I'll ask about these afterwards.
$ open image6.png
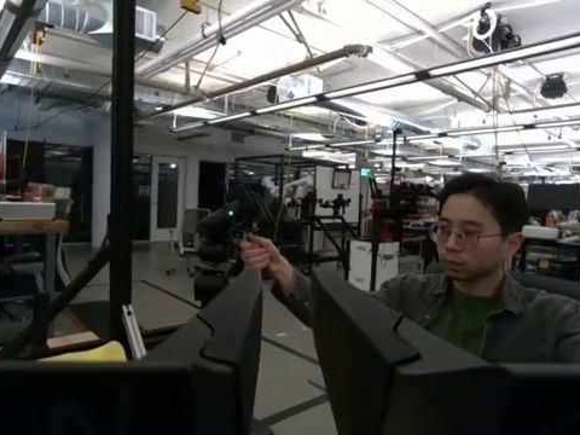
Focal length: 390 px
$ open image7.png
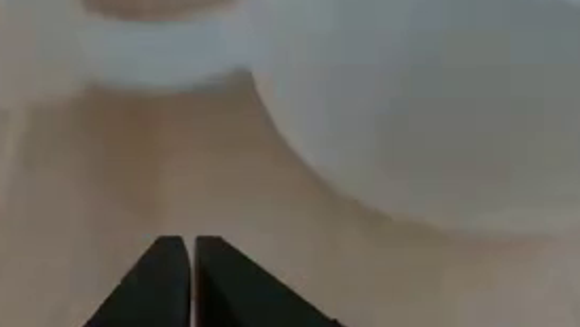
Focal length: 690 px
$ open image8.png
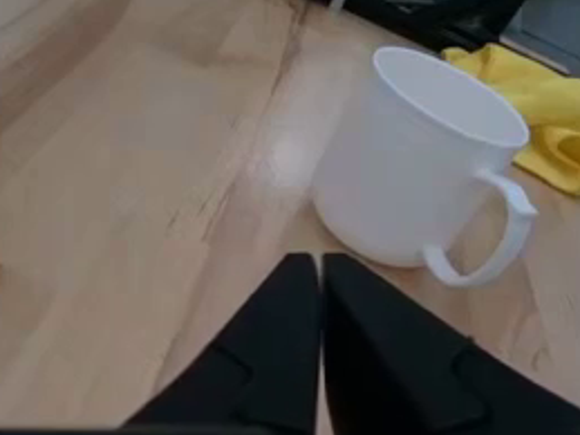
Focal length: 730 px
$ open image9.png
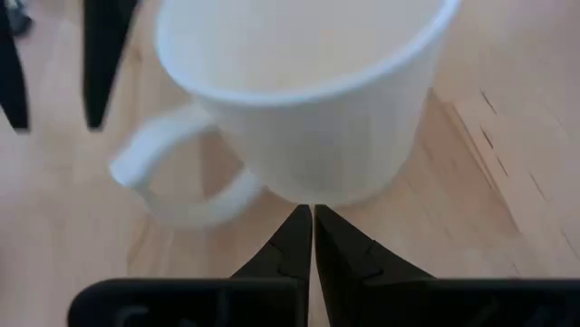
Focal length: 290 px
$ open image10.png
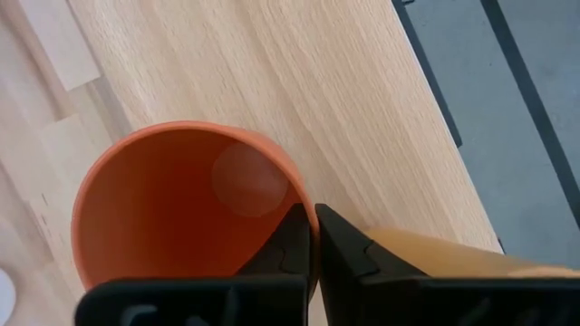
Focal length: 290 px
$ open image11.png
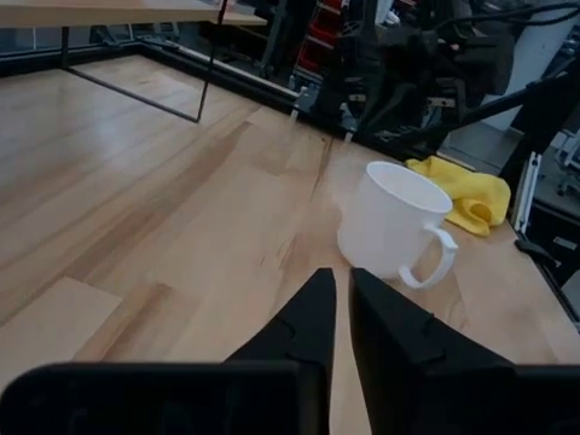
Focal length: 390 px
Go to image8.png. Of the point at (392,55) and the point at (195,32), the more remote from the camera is the point at (195,32).
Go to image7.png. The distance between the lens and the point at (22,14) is 0.16 meters.
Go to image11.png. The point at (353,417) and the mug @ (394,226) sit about 0.16 meters from each other.
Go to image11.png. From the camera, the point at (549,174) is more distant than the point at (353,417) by 4.35 meters.
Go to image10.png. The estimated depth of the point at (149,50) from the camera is 0.19 meters.
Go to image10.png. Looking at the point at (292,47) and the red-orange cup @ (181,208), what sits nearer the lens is the red-orange cup @ (181,208).
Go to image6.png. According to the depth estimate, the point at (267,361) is 2.99 meters from the camera.
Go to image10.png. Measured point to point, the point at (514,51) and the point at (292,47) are 1.67 meters apart.
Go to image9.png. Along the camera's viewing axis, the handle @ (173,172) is 0.18 meters out.
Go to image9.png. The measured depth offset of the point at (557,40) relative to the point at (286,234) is 0.08 meters.
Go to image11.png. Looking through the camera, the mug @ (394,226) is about 0.34 meters away.
